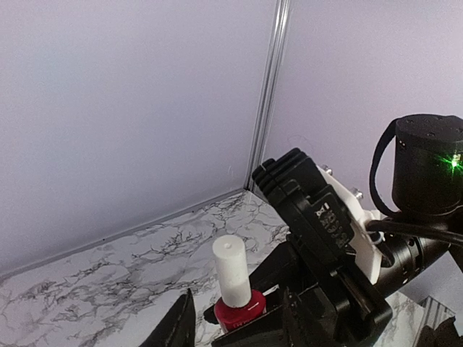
Input: From the jaws, how far left or right is the white cap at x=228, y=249? Tell me briefly.
Output: About 0.4 centimeters left, I think.
Input: How should I move — left/right, up/down — so the gripper aims at the polish bottle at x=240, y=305? Answer in a sentence.
Output: Move 0.1 centimeters right and 3.0 centimeters down.
Input: How much should the hand move up or down, in its own frame, to line up with the white cap? Answer in a sentence.
Output: Shift 1.4 centimeters up to line up.
Input: Tell me whether the jaws would still fall short of the polish bottle once pushed 0.9 centimeters along their axis.
Output: yes
Input: How far must the jaws travel forward to reach the level of the white cap? Tell me briefly.
Output: 2.1 centimeters more.
